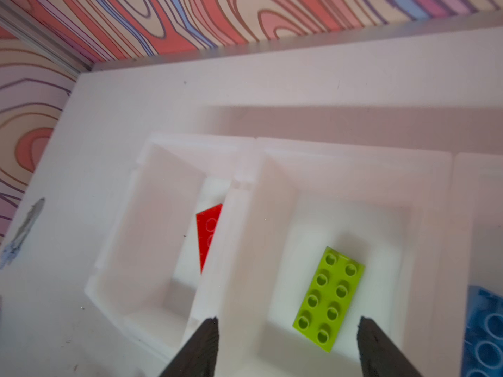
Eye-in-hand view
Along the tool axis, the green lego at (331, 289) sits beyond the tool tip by 3 in.
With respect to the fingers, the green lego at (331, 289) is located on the right.
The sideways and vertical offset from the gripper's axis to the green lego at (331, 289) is 1 in to the right and 2 in down.
